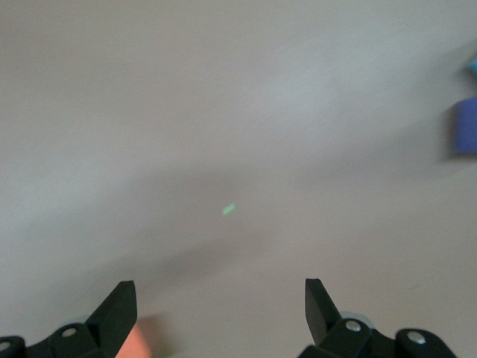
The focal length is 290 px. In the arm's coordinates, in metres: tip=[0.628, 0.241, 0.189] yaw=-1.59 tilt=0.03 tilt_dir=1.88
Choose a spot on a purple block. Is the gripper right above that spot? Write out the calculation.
Purple block: pixel (466, 126)
Spot straight below the gripper: (234, 209)
Offset right in the image ~ 0.269 m
Offset up in the image ~ 0.098 m
Image right, in the arm's axes = (cos(yaw), sin(yaw)) = (cos(-1.59), sin(-1.59)) = (-0.019, -1.000)
Image up, in the arm's axes = (-sin(yaw), cos(yaw)) = (1.000, -0.019)
Move = offset right * image right + offset up * image up = 0.269 * (-0.019, -1.000) + 0.098 * (1.000, -0.019) = (0.093, -0.271) m
Goal = tip + move = (0.628, 0.241) + (0.093, -0.271) = (0.721, -0.030) m
Distance to move = sqrt(0.093**2 + (-0.271)**2) = 0.287 m
Lined up (within 0.02 m)? 0.287 >= 0.02, so no
